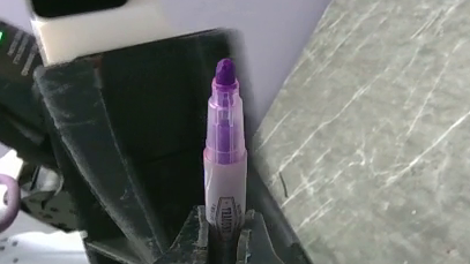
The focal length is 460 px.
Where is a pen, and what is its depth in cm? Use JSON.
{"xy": [224, 157], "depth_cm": 11.2}
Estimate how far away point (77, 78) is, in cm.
16.8
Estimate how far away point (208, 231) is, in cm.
12.3
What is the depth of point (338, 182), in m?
0.496
